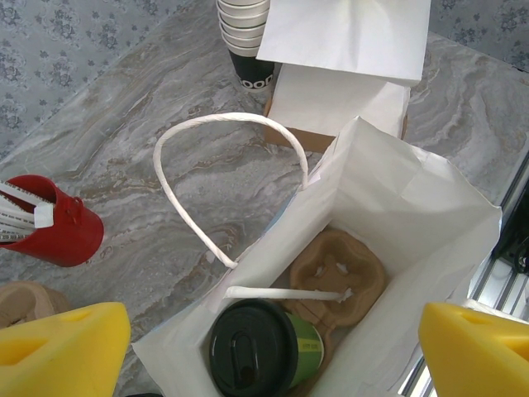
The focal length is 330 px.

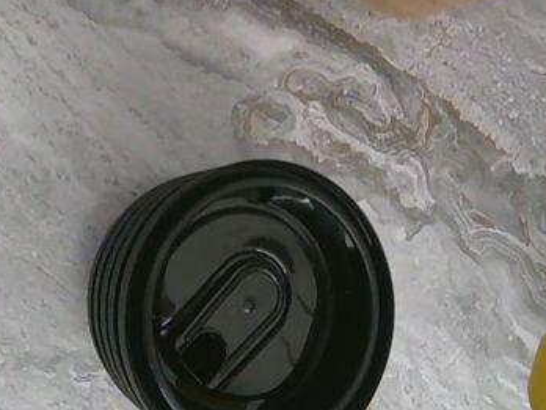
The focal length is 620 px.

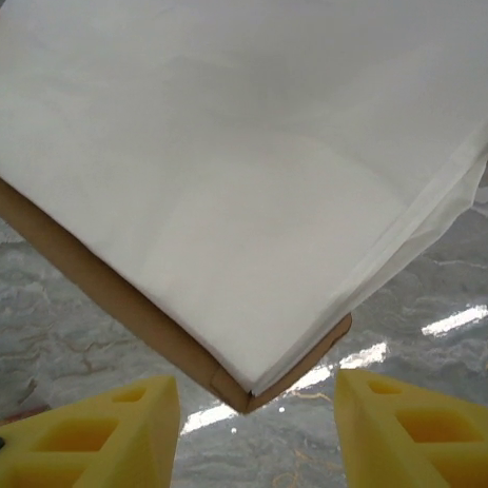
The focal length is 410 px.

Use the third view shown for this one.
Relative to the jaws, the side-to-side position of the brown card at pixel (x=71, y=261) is 83 millimetres left.
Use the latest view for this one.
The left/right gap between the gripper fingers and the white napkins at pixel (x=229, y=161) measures 10 millimetres left.
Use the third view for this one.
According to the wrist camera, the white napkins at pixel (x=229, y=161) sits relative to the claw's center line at 25 millimetres up.
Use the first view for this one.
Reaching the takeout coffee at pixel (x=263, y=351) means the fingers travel 7 millimetres left, 161 millimetres down and 120 millimetres forward.
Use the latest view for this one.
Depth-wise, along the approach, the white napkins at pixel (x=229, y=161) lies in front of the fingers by 105 millimetres.
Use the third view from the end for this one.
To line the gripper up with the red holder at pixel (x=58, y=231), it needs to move 267 millimetres left.
